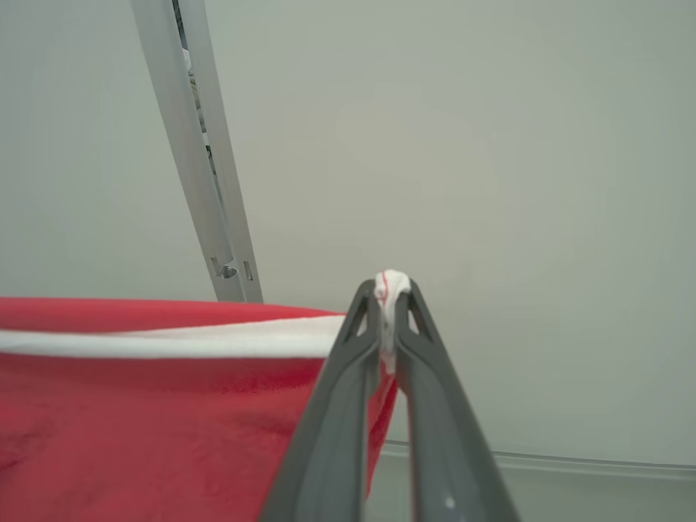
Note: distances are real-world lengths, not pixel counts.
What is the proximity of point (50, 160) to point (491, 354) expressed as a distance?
0.710 meters

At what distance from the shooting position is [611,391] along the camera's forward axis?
1.926ft

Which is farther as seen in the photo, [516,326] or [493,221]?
[516,326]

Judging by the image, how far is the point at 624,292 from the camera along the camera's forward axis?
19.22 inches

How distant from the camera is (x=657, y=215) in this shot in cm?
41.8

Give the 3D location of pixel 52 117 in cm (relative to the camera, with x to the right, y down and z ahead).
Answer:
(-37.1, -18.0, 46.0)

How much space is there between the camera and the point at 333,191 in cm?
46.7

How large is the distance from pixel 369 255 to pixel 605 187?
1.025 feet

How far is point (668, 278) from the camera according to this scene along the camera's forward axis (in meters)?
0.464

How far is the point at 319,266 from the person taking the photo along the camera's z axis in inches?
21.04

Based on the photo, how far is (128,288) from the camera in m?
0.610

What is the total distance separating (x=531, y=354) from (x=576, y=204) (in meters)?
0.268

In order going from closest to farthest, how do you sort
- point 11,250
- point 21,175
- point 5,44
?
point 5,44 → point 21,175 → point 11,250

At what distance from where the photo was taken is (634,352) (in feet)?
1.776

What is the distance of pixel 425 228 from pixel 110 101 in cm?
41.8

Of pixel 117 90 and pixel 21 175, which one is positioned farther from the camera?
pixel 21 175

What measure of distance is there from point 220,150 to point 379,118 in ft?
0.663

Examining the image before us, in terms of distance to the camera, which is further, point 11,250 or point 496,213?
point 11,250

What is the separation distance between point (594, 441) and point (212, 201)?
0.820 m

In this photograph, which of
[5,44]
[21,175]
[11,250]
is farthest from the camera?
[11,250]

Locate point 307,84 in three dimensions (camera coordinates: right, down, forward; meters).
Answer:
(-0.045, -0.198, 0.404)

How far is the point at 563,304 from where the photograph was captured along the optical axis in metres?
0.515

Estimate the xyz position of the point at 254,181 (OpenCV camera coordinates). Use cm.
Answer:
(-12.1, -10.3, 47.5)
